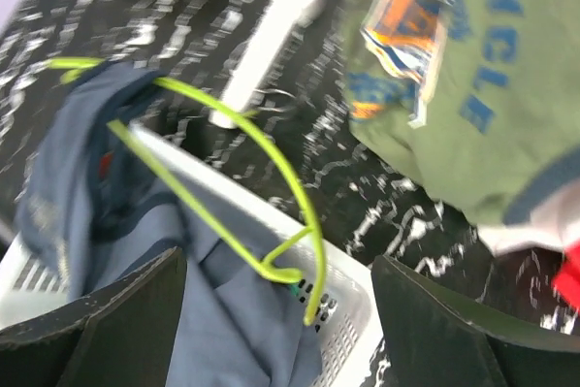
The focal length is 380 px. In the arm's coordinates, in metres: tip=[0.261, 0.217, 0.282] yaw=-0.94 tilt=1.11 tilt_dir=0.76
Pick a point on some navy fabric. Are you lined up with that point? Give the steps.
Navy fabric: at (246, 357)
Going straight down, the gripper lands at: (334, 283)
Gap right in the picture ≈ -0.062 m
Gap up in the picture ≈ -0.058 m
Picture right, in the arm's axes = (cos(yaw), sin(yaw)) = (cos(-0.94), sin(-0.94)) = (0.590, -0.808)
Picture up, in the arm's axes = (-sin(yaw), cos(yaw)) = (0.808, 0.590)
Move = gap right × picture right + gap up × picture up = -0.062 × (0.590, -0.808) + (-0.058) × (0.808, 0.590) = (-0.083, 0.016) m
New position = tip + move = (0.261, 0.217) + (-0.083, 0.016) = (0.178, 0.233) m
Distance to move = √((-0.083)² + 0.016²) = 0.085 m
Lined up (within 0.02 m)? 0.085 ≥ 0.02, so no
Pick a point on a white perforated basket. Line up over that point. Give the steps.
White perforated basket: at (347, 325)
Going straight down, the gripper lands at: (334, 283)
Gap right in the picture ≈ 0.011 m
Gap up in the picture ≈ -0.038 m
Picture right, in the arm's axes = (cos(yaw), sin(yaw)) = (cos(-0.94), sin(-0.94)) = (0.590, -0.808)
Picture up, in the arm's axes = (-sin(yaw), cos(yaw)) = (0.808, 0.590)
Move = gap right × picture right + gap up × picture up = 0.011 × (0.590, -0.808) + (-0.038) × (0.808, 0.590) = (-0.024, -0.031) m
New position = tip + move = (0.261, 0.217) + (-0.024, -0.031) = (0.237, 0.186) m
Distance to move = √((-0.024)² + (-0.031)²) = 0.039 m
Lined up before moving (within 0.02 m)? 0.039 ≥ 0.02, so no
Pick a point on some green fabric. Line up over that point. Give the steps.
Green fabric: at (490, 170)
Going straight down, the gripper lands at: (334, 283)
Gap right in the picture ≈ 0.113 m
Gap up in the picture ≈ 0.065 m
Picture right, in the arm's axes = (cos(yaw), sin(yaw)) = (cos(-0.94), sin(-0.94)) = (0.590, -0.808)
Picture up, in the arm's axes = (-sin(yaw), cos(yaw)) = (0.808, 0.590)
Move = gap right × picture right + gap up × picture up = 0.113 × (0.590, -0.808) + 0.065 × (0.808, 0.590) = (0.119, -0.053) m
New position = tip + move = (0.261, 0.217) + (0.119, -0.053) = (0.380, 0.164) m
Distance to move = √(0.119² + (-0.053)²) = 0.130 m
Lined up before moving (within 0.02 m)? 0.130 ≥ 0.02, so no
